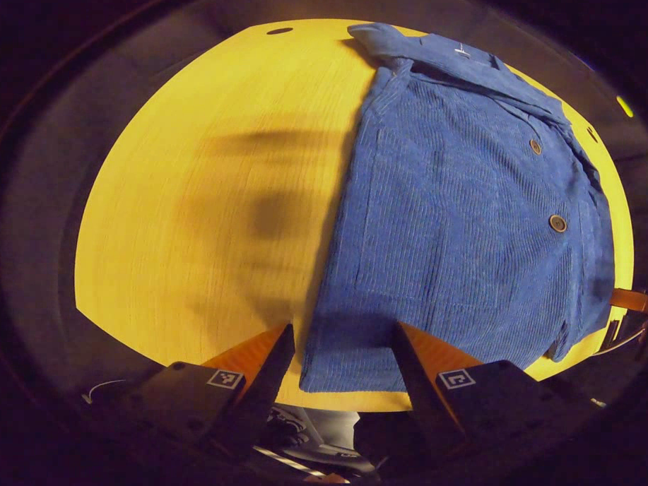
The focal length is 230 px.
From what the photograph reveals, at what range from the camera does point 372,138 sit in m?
0.17

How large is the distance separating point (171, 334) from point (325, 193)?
0.19m

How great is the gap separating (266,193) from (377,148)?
0.10 metres

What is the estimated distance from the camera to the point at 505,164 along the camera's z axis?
15.8 cm

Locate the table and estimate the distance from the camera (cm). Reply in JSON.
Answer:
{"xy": [205, 204], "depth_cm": 17.0}

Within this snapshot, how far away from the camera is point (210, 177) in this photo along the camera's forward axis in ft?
0.57

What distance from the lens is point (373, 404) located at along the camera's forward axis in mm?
145

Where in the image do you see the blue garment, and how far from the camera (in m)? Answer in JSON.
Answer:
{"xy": [454, 224], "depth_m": 0.155}

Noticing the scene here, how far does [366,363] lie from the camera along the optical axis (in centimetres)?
14.2

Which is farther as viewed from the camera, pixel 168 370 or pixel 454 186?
pixel 454 186

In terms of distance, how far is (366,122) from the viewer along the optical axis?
168mm

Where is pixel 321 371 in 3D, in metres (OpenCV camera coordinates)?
(-0.004, 0.106, 0.140)

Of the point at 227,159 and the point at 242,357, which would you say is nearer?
the point at 242,357

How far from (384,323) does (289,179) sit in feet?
0.47

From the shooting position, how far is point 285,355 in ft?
0.42

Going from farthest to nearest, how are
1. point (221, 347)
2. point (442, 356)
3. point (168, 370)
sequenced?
point (221, 347)
point (442, 356)
point (168, 370)

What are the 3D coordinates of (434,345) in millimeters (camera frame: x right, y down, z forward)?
(61, 65, 103)

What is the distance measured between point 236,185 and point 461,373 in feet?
0.67

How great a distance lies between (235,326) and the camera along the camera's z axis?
6.07 inches
